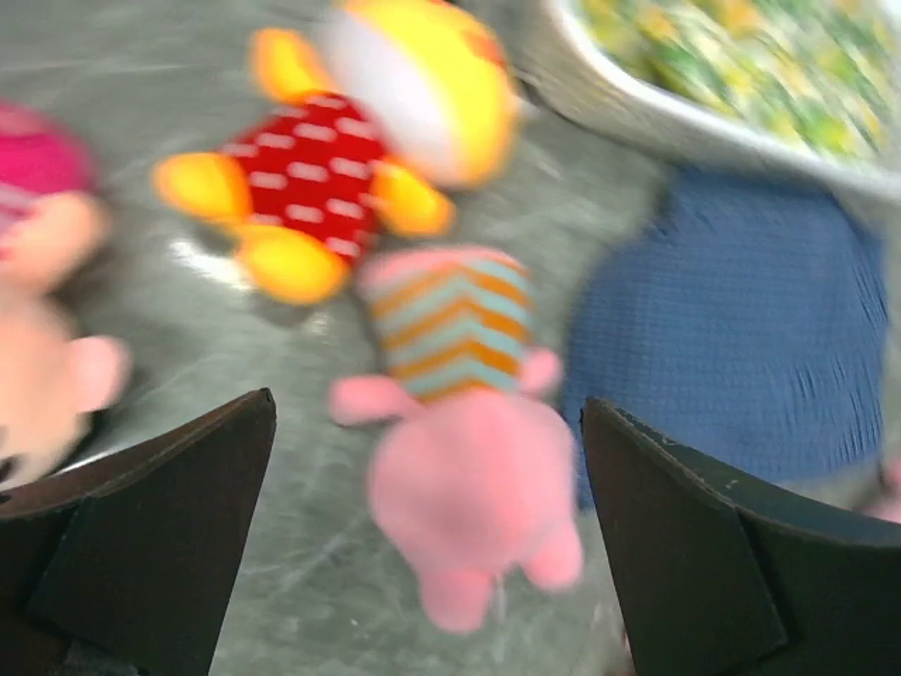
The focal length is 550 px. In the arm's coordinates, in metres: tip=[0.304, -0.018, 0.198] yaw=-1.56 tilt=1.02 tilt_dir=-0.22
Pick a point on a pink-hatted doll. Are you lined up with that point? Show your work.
Pink-hatted doll: at (470, 471)
Going straight down, the gripper lands at: (339, 399)
Error right in the picture ≈ 0.055 m
Error up in the picture ≈ -0.033 m
Picture right, in the arm's axes = (cos(yaw), sin(yaw)) = (cos(-1.56), sin(-1.56)) = (0.011, -1.000)
Picture up, in the arm's axes = (-sin(yaw), cos(yaw)) = (1.000, 0.011)
Move = error right * picture right + error up * picture up = 0.055 * (0.011, -1.000) + (-0.033) * (1.000, 0.011) = (-0.032, -0.055) m
New position = tip + move = (0.304, -0.018) + (-0.032, -0.055) = (0.272, -0.073) m
Length of the move = sqrt((-0.032)^2 + (-0.055)^2) = 0.064 m
Lined up (within 0.02 m)? 0.064 >= 0.02, so no
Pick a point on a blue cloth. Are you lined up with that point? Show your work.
Blue cloth: at (734, 327)
Going straight down, the gripper lands at: (339, 399)
Error right in the picture ≈ 0.248 m
Error up in the picture ≈ 0.047 m
Picture right, in the arm's axes = (cos(yaw), sin(yaw)) = (cos(-1.56), sin(-1.56)) = (0.011, -1.000)
Picture up, in the arm's axes = (-sin(yaw), cos(yaw)) = (1.000, 0.011)
Move = error right * picture right + error up * picture up = 0.248 * (0.011, -1.000) + 0.047 * (1.000, 0.011) = (0.050, -0.247) m
New position = tip + move = (0.304, -0.018) + (0.050, -0.247) = (0.354, -0.265) m
Length of the move = sqrt(0.050^2 + (-0.247)^2) = 0.252 m
Lined up (within 0.02 m)? 0.252 >= 0.02, so no
